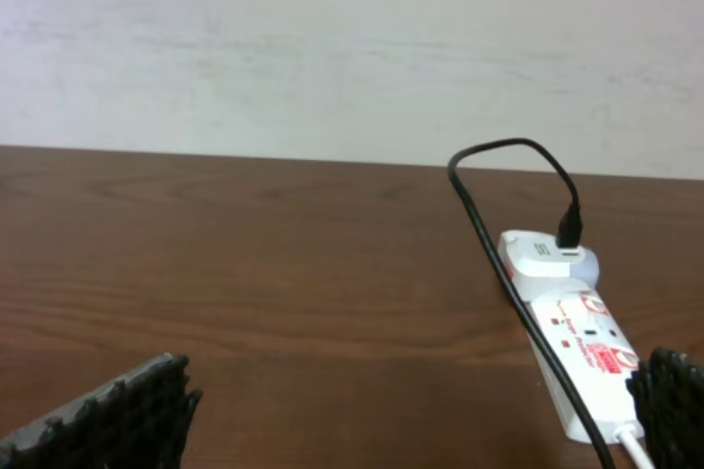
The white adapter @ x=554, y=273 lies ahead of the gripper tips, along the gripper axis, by 23 cm.
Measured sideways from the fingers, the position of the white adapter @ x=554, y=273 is 11 cm to the right.
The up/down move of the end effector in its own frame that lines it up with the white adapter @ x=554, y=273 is 10 cm down.
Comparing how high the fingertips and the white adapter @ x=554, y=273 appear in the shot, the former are lower.
